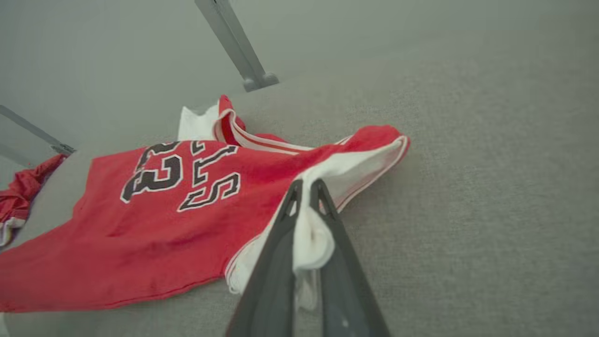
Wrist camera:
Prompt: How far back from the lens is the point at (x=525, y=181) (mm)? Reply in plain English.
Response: That's 160 millimeters.

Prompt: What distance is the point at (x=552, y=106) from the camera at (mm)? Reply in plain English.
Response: Close to 187 millimeters.

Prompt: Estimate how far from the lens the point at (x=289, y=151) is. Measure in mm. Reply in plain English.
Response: 218 millimeters or so.

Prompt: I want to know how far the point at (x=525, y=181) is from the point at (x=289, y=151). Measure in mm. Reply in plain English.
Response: It's about 181 millimeters.

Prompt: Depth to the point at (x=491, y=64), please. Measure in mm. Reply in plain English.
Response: It's 238 millimeters away.

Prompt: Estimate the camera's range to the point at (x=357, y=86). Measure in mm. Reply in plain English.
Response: Around 284 millimeters.

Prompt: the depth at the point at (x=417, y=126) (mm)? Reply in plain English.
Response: 216 millimeters from the camera.

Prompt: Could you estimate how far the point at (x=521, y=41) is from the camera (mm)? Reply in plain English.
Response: It's about 247 millimeters away.

